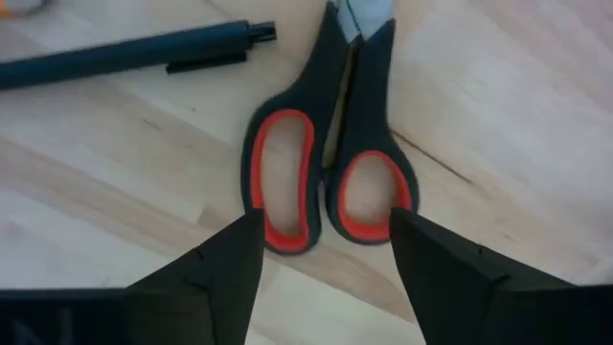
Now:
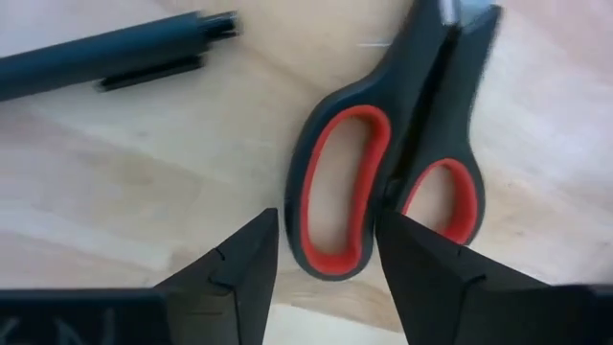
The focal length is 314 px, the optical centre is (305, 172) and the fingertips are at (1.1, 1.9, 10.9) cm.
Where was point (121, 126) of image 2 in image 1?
[180, 102]
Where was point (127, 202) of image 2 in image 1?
[174, 162]
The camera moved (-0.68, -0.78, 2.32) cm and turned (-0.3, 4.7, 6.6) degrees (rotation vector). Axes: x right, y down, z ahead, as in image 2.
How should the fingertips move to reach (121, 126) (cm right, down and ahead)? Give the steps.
Same point in image 1: (180, 102)
Lens distortion: small
Corrected for the turn = (180, 102) rotated by (0.3, -4.7, -6.6) degrees = (141, 114)
Shift in x = 141 - 121 = 20 px
Pixels from centre = 141 - 305 = -164 px
Depth = (focal length × move right - pixels from centre × move ahead) / shift = (314 × (-0.68) - (-164) × 2.32) / 20 = (-213.52 - (-380.48)) / 20 = 166.96 / 20 = 8.3 cm
Right of the camera = (x - centre x) × depth / focal length = (121 - 305) × 8.3 / 314 = -4.9 cm
Down from the camera = (y - centre y) × depth / focal length = (126 - 172) × 8.3 / 314 = -1.2 cm
From the fingertips = (right, down, depth) - fingertips = (-4.9, -1.2, 8.3) - (1.1, 1.9, 10.9) = (-6.0, -3.1, -2.6) cm
Between the fingers? no
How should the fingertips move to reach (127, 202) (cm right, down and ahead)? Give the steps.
Same point in image 1: (174, 162)
Lens distortion: small
Corrected for the turn = (174, 162) rotated by (0.3, -4.7, -6.6) degrees = (142, 177)
Shift in y = 177 - 202 = -25 px
Pixels from centre = 177 - 172 = 5 px
Depth = (focal length × move down - pixels from centre × move ahead) / shift = (314 × (-0.78) - 5 × 2.32) / (-25) = (-244.92 - 11.6) / (-25) = -256.52 / (-25) = 10.3 cm
Right of the camera = (x - centre x) × depth / focal length = (127 - 305) × 10.3 / 314 = -5.8 cm
Down from the camera = (y - centre y) × depth / focal length = (202 - 172) × 10.3 / 314 = 1.0 cm
From the fingertips = (right, down, depth) - fingertips = (-5.8, 1.0, 10.3) - (1.1, 1.9, 10.9) = (-6.9, -0.9, -0.6) cm
Between the fingers? no
